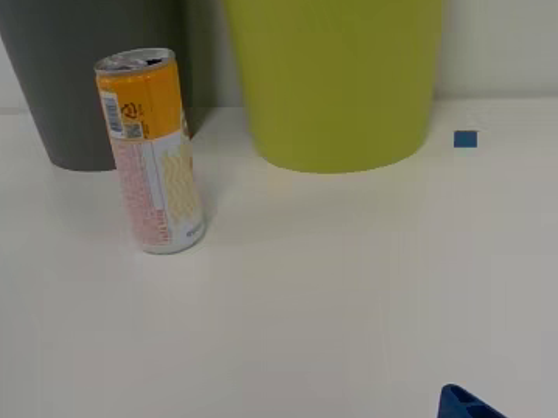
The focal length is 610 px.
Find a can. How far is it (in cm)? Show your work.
Pixel: (153, 151)
Endpoints: (132, 50), (169, 253)
Span in pixels = sqrt((169 - 132)^2 + (253 - 50)^2) = 206 px
Real span: about 14.1 cm
Distance = focal length * real span / span in pixels = 610 * 14.1 / 206 = 41.8 cm
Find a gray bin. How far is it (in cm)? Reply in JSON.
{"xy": [87, 27], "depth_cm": 50.0}
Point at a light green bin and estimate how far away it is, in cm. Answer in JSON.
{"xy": [338, 3], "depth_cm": 43.0}
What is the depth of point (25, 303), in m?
0.403
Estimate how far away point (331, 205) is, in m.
0.464
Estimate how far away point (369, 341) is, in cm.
32.6
